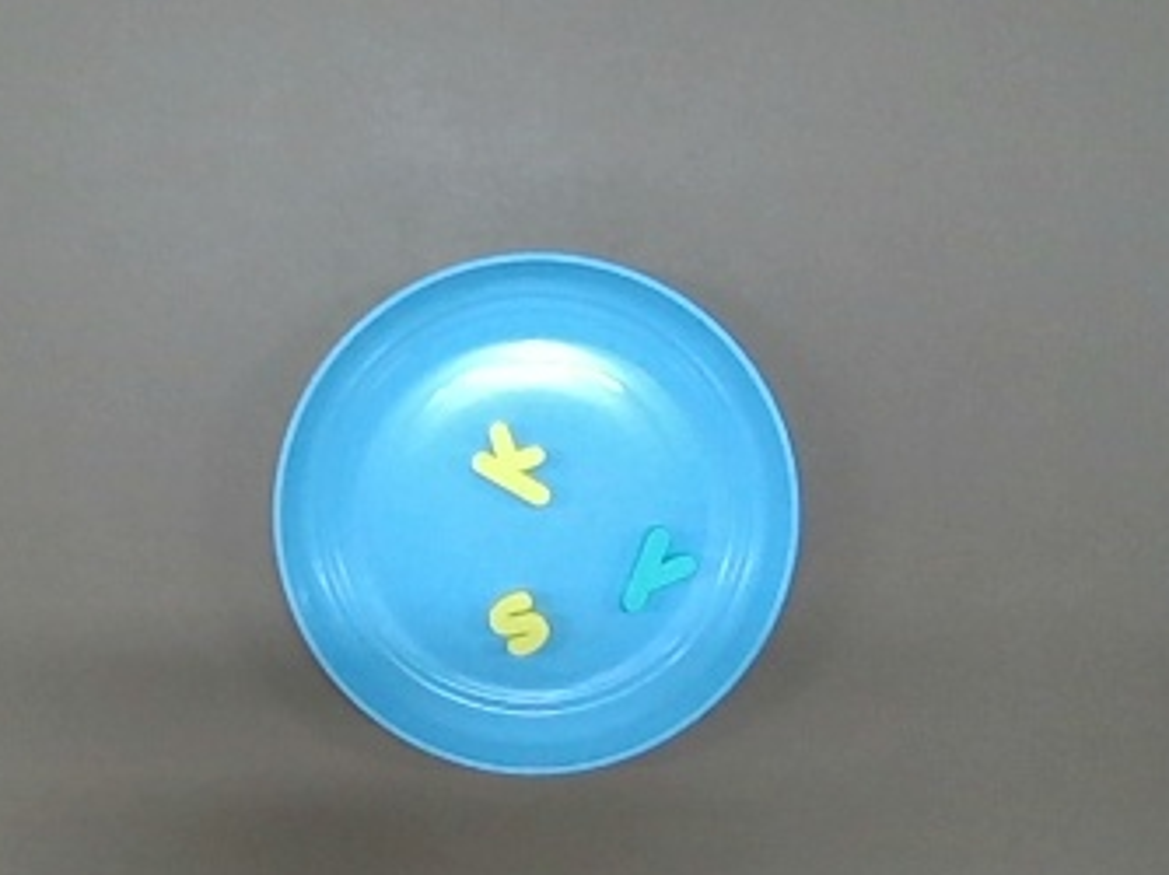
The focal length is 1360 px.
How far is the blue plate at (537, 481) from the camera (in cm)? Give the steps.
True span ≈ 19.7 cm
Opposite edges: (274, 514), (796, 514)
Span in pixels = 796 - 274 = 522 px
Distance from the camera = focal length × true span / span in pixels = 1360 × 19.7 / 522 = 51.3 cm
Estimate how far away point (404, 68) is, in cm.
52.5
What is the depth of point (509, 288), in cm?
51.6
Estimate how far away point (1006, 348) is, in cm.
53.1
